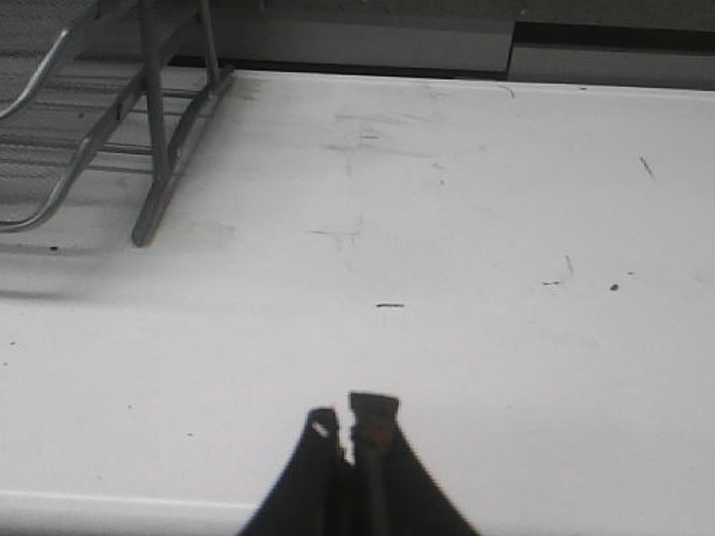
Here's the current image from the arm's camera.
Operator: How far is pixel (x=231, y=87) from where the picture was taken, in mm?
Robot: Approximately 630 millimeters.
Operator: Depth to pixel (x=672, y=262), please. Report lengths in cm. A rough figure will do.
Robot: 44 centimeters from the camera.
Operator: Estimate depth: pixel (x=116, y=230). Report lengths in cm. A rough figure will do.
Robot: Looks like 44 centimeters.
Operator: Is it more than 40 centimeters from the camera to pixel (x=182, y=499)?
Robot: no
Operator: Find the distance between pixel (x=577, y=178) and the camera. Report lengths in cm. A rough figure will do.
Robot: Roughly 52 centimeters.
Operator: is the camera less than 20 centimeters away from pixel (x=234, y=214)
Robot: no
